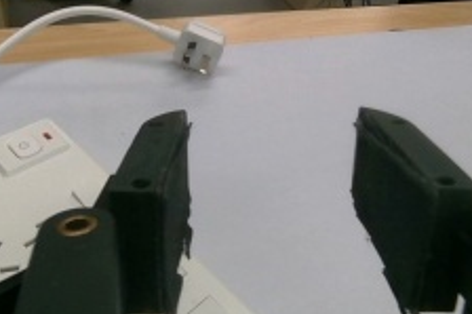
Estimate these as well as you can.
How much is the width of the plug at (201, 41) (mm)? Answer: ~36mm.
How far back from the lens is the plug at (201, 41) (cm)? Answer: ~35.6cm.
